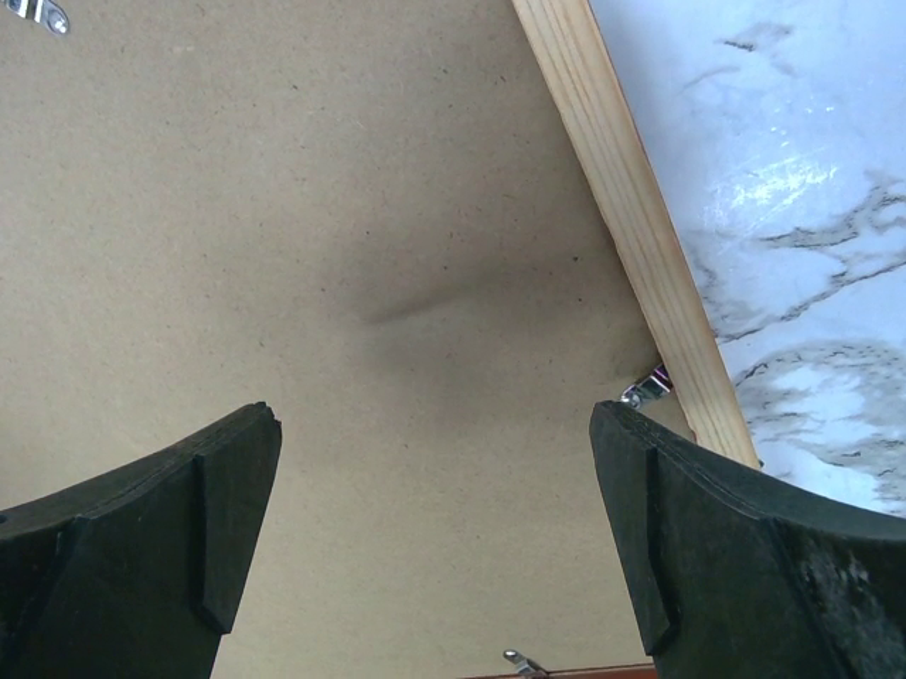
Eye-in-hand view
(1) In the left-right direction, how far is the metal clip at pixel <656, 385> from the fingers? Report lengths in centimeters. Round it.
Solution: 7 cm to the right.
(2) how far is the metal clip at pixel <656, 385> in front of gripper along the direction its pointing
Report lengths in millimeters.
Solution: 18 mm.
